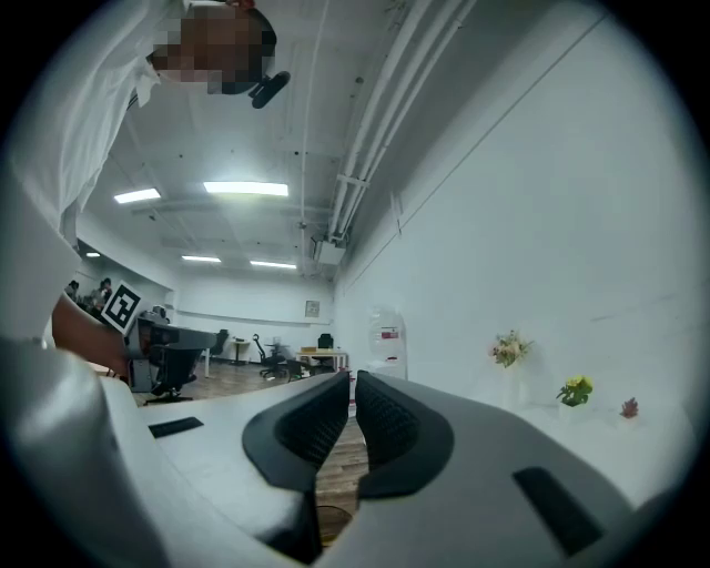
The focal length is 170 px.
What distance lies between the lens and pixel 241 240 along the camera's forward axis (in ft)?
12.472

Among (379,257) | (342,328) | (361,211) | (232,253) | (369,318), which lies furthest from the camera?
(232,253)

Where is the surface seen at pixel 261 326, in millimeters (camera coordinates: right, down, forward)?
(-2885, 1198, 4661)

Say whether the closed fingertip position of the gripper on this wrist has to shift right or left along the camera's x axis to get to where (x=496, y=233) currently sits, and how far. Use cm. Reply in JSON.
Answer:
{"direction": "right", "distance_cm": 74.7}

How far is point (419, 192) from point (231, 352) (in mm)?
5833

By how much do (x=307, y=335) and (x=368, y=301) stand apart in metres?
3.417

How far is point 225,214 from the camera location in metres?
2.933

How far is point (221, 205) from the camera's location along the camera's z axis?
269.6 centimetres

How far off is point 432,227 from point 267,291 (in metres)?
5.074

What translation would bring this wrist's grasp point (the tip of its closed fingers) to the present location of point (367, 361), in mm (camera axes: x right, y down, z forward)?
(179, 967, 2095)

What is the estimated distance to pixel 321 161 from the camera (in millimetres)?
2282

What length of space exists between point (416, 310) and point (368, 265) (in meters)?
1.365

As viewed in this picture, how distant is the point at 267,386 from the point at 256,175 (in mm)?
3883

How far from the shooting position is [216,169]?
79.98 inches

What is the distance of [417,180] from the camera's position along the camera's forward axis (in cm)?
145.2

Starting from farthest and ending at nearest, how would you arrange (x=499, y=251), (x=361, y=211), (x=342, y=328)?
(x=342, y=328) → (x=361, y=211) → (x=499, y=251)

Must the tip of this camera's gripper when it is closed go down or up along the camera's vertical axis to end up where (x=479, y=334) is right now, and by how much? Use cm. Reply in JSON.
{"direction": "down", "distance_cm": 19.7}

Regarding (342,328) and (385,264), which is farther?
(342,328)

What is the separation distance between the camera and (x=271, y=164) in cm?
221.2

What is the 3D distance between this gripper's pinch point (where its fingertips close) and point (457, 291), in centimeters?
105.6

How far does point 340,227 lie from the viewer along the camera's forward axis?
8.944 ft

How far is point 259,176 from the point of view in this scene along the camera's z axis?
2.378m

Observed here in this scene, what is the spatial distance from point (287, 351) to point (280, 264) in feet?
8.177

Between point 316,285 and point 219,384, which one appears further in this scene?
point 316,285

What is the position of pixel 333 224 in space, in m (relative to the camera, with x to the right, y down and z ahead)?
(-0.360, -1.036, 2.626)

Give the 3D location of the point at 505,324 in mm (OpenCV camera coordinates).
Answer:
(710, 174, 624)

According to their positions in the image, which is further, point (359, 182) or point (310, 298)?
point (310, 298)
